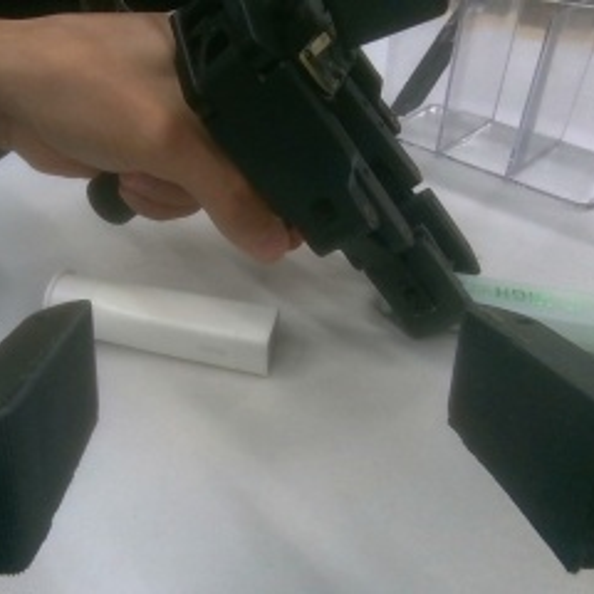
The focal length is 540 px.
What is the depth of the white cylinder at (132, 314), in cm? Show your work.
Real size ~ 8.8 cm
Endpoints: (46, 297), (270, 342)
Apparent size = sqrt((270 - 46)**2 + (342 - 297)**2) = 228 px
Distance = focal length * real size / apparent size = 540 * 8.8 / 228 = 20.8 cm
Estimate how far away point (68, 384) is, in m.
0.085
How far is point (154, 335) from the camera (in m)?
0.202
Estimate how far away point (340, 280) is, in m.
0.236
